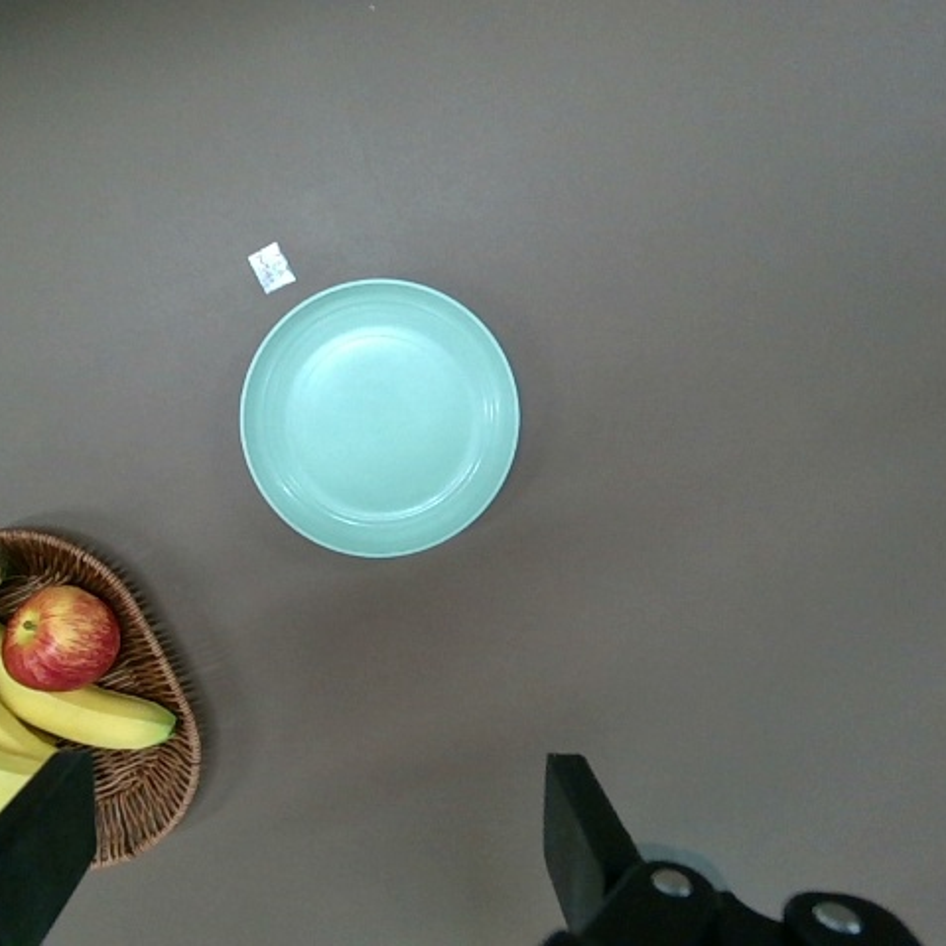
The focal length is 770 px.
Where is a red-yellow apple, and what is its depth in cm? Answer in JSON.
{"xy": [64, 637], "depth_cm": 52.4}
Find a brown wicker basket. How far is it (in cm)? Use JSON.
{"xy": [136, 787], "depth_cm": 60.5}
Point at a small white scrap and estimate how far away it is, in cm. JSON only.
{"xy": [272, 269], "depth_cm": 54.5}
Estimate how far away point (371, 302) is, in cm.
53.8
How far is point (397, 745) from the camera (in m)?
0.609
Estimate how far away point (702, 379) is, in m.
0.560
